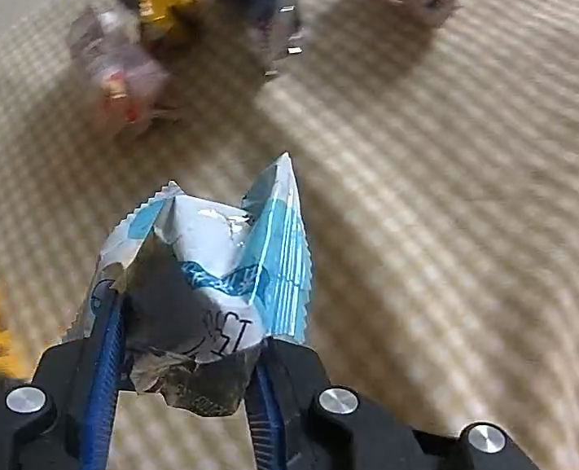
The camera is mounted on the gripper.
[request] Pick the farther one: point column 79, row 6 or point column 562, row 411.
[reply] That's point column 79, row 6.
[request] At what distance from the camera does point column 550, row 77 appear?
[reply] Its depth is about 21.5 cm.
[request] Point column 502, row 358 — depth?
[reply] It's roughly 16.5 cm from the lens.
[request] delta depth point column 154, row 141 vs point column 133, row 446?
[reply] Looks like 6.7 cm.
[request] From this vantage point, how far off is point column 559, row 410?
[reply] Looks like 14.8 cm.
